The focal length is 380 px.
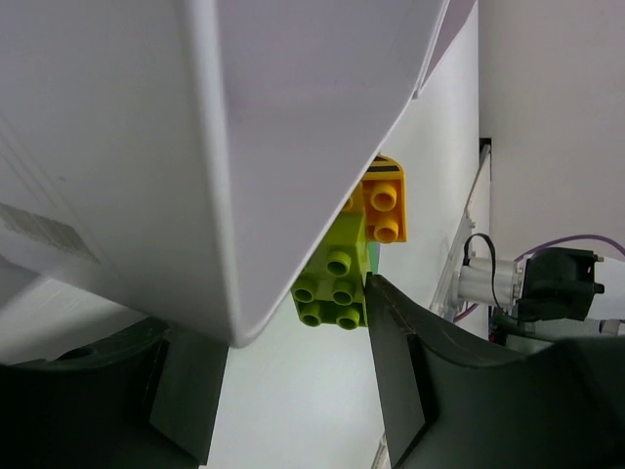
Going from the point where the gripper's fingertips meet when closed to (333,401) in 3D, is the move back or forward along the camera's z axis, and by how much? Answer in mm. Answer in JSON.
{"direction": "forward", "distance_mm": 101}

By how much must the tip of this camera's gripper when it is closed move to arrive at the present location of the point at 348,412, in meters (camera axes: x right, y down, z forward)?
(0.030, 0.109, 0.124)

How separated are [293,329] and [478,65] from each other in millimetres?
620

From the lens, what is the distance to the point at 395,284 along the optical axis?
33.8 cm

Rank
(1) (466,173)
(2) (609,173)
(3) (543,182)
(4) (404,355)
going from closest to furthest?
(4) (404,355), (1) (466,173), (2) (609,173), (3) (543,182)

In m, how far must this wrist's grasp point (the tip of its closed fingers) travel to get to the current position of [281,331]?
0.05

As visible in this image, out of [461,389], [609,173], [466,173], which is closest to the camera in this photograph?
[461,389]

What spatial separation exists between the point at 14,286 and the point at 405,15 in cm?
12.3

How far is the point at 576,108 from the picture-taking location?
61.7cm

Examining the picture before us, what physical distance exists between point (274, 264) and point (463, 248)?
522 mm

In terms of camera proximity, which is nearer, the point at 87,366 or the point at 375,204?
the point at 87,366

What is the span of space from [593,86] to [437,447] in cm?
71.3

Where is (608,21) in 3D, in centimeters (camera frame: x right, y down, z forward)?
(41.2, -30.1, 53.6)

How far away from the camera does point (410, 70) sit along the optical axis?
11.4 centimetres

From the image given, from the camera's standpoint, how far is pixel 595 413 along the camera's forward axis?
0.03 metres

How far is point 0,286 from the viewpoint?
8.9 centimetres

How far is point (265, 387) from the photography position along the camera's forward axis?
183mm

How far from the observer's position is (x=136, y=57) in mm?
32

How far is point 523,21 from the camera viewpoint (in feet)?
1.90

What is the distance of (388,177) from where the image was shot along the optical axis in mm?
139

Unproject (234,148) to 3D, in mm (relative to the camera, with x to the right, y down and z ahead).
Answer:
(-26, -27, 120)

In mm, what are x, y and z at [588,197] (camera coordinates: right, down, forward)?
(497, -68, 691)

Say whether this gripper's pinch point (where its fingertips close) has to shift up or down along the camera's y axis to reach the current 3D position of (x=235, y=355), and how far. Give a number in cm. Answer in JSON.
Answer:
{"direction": "down", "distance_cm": 3.3}

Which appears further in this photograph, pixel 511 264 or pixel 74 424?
pixel 511 264

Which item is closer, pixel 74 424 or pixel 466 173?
pixel 74 424

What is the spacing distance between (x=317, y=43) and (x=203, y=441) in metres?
0.12

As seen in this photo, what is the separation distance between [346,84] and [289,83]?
2.1 centimetres
